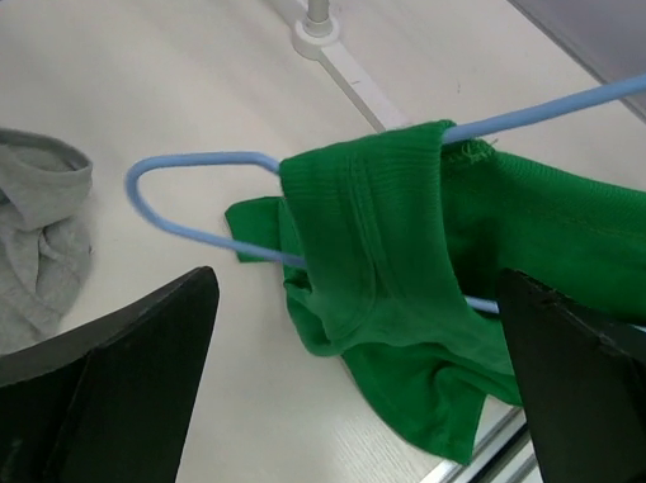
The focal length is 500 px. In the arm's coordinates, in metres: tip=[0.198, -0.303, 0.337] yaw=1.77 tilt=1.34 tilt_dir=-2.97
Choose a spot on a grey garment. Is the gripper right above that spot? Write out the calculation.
Grey garment: at (26, 181)
Spot straight below the gripper: (309, 408)
Gap right in the image ≈ -0.221 m
Gap up in the image ≈ 0.133 m
Image right, in the arm's axes = (cos(yaw), sin(yaw)) = (cos(1.77), sin(1.77)) = (-0.198, 0.980)
Image up, in the arm's axes = (-sin(yaw), cos(yaw)) = (-0.980, -0.198)
Move = gap right · image right + gap up · image up = -0.221 · (-0.198, 0.980) + 0.133 · (-0.980, -0.198) = (-0.087, -0.243) m
Goal = tip + move = (0.198, -0.303) + (-0.087, -0.243) = (0.111, -0.546) m
Length of the move = √((-0.087)² + (-0.243)²) = 0.258 m
Lined up (within 0.02 m)? 0.258 ≥ 0.02, so no
